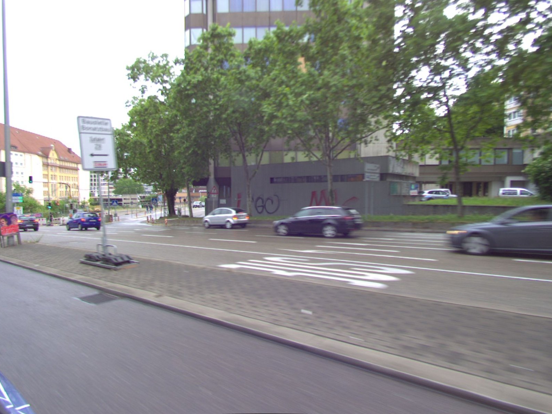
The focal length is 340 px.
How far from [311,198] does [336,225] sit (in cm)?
1585

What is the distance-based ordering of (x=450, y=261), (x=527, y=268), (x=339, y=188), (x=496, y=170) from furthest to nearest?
(x=496, y=170), (x=339, y=188), (x=450, y=261), (x=527, y=268)

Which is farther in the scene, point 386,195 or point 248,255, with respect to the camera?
point 386,195

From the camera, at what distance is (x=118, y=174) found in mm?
33253

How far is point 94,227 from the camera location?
27.4 metres

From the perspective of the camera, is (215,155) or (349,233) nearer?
(349,233)

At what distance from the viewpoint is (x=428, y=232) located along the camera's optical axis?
1837 cm

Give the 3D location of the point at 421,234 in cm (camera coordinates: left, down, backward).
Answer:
(-734, 135, -1758)

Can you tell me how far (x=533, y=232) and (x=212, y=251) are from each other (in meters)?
9.17

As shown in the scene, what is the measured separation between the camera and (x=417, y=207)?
25867 mm

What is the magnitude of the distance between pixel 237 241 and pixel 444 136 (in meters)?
13.6

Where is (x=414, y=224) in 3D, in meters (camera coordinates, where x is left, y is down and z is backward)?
(-7.77, 0.94, -19.47)

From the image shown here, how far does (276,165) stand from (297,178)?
258 centimetres

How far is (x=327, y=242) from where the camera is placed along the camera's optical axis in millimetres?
14590

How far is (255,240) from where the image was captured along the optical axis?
51.1ft

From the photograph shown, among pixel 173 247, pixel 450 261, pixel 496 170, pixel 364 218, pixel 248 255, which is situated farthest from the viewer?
pixel 496 170

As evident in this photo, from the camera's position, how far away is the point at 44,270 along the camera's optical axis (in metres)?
8.27

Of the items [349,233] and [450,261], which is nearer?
[450,261]

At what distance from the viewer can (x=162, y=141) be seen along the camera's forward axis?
32.1 metres

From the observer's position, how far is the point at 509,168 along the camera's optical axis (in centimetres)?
3993

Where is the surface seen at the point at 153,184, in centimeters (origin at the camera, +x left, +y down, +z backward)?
(1703, -306, -4730)

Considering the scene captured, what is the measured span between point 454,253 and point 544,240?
2157 millimetres

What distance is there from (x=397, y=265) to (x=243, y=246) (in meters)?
6.30
